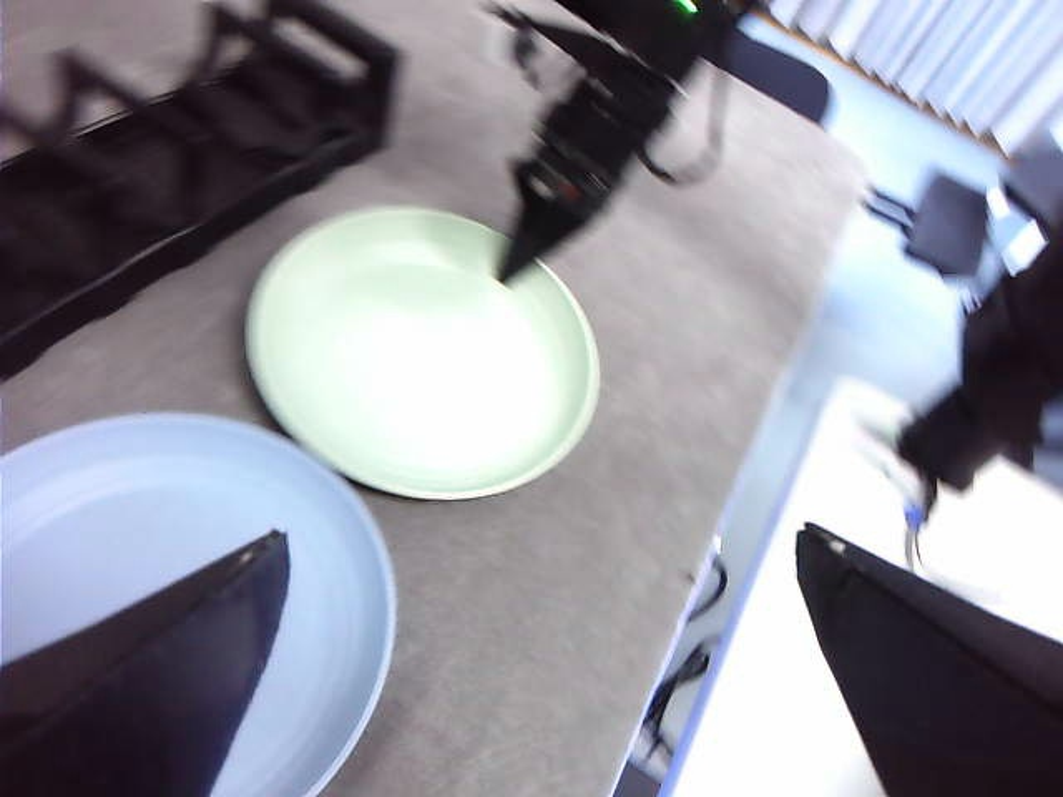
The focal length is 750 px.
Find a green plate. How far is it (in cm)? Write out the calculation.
Pixel: (429, 377)
Edge pixels: (280, 253), (565, 454)
Span in the image = √((565 − 280)² + (454 − 253)²) = 349 px
True span ≈ 21.0 cm
Depth = focal length × true span ÷ span in the image = 750 × 21.0 ÷ 349 = 45.1 cm
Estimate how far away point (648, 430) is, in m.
0.487
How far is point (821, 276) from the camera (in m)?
0.659
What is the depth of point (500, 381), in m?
0.474
